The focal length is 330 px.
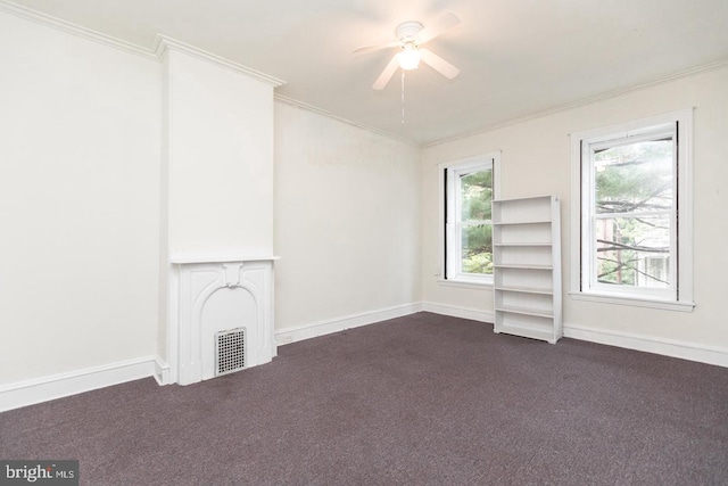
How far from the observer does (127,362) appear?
2627 millimetres

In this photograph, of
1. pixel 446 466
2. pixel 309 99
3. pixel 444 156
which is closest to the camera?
pixel 446 466

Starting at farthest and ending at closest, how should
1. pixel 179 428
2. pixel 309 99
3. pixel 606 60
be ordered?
pixel 309 99 → pixel 606 60 → pixel 179 428

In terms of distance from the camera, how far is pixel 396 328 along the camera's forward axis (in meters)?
4.21

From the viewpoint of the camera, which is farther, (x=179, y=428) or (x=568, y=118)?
(x=568, y=118)

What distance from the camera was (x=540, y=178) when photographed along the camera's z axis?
4.02 meters

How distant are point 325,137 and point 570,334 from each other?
11.8ft

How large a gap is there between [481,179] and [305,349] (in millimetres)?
3315

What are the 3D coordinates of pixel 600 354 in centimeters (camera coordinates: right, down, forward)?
(226, 107, 319)

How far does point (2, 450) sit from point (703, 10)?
4.95 meters

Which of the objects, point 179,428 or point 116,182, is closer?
point 179,428

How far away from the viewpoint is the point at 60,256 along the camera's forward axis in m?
2.37

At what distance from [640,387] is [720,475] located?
3.29 ft

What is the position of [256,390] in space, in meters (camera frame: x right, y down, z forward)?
(-0.79, 1.08, 2.45)

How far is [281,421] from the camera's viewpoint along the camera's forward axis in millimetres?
2027

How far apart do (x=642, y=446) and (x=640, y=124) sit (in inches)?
118

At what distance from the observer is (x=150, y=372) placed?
2.72m

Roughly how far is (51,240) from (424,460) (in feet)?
9.20

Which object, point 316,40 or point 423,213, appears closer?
point 316,40

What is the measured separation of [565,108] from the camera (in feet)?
12.4

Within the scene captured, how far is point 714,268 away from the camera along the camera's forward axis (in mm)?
2949

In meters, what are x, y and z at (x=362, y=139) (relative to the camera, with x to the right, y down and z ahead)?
(-0.02, -1.37, 4.41)

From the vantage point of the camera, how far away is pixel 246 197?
3.00m
